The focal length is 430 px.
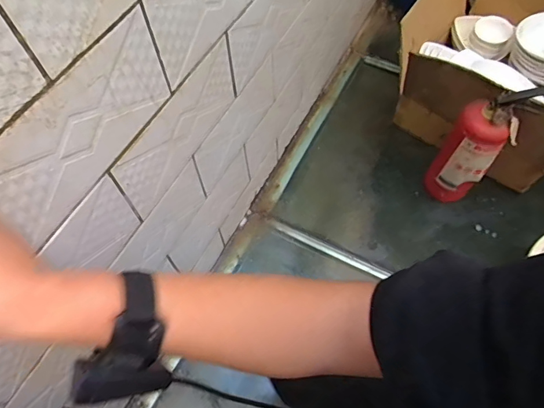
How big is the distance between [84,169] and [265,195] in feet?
2.195

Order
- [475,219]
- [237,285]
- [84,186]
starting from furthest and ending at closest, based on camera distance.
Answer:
[475,219]
[84,186]
[237,285]

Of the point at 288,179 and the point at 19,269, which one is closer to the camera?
the point at 19,269

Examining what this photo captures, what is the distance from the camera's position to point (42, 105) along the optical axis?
40.7 cm

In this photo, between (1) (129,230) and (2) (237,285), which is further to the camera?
(1) (129,230)

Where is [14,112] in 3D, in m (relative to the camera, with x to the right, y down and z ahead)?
(-0.230, -0.082, 0.384)

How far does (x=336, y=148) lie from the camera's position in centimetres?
121.2

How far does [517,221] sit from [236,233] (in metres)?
0.722

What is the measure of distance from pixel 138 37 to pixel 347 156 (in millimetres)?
799

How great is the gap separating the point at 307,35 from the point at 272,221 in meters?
0.462

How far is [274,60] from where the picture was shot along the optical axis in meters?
0.882

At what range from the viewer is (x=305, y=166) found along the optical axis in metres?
1.204

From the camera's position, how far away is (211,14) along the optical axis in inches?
23.64

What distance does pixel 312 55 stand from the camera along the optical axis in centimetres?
110.3

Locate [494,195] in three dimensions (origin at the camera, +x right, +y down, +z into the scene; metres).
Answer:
(0.582, -0.022, 1.100)

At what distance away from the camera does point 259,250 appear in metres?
1.055

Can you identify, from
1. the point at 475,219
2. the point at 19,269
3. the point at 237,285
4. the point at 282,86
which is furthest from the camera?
the point at 475,219

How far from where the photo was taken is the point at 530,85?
3.618ft

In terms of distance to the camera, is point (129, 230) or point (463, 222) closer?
point (129, 230)

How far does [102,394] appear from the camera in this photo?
0.321 meters

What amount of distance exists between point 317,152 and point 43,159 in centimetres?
87.0

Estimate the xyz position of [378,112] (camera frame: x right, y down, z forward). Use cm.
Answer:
(33.0, -28.5, 131.4)

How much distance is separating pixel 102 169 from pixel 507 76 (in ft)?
3.449
